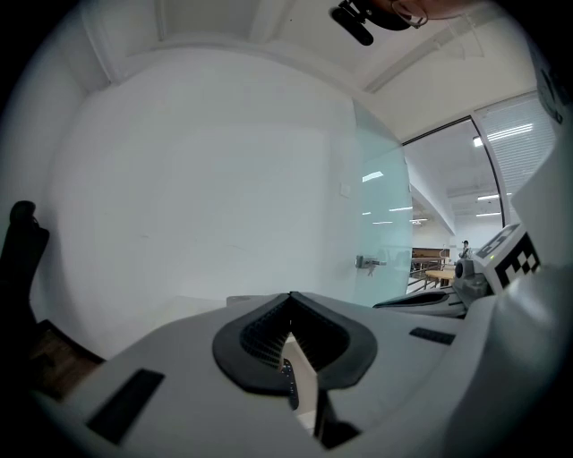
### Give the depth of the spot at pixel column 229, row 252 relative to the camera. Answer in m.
0.569 meters

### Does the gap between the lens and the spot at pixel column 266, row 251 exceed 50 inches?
nope

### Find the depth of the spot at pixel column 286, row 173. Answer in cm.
68.1 centimeters

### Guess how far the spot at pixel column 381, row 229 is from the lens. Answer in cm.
89.4 centimeters

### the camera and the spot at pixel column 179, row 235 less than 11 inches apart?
nope

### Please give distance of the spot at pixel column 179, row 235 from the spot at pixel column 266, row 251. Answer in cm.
39.8 centimeters

